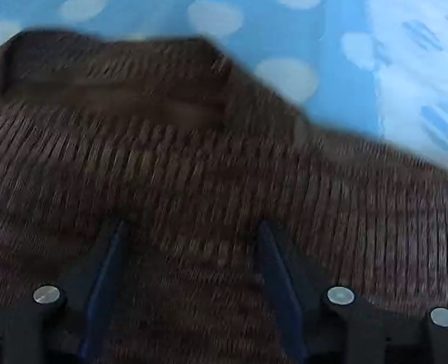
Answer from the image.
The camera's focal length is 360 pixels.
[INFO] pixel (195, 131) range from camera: 12.6 centimetres
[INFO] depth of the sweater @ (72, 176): 11.2 centimetres
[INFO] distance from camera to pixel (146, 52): 15.2 centimetres
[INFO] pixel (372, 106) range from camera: 15.5 centimetres
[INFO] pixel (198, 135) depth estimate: 12.5 centimetres
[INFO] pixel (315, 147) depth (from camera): 12.7 centimetres
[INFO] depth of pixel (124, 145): 11.9 centimetres
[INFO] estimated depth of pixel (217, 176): 11.9 centimetres
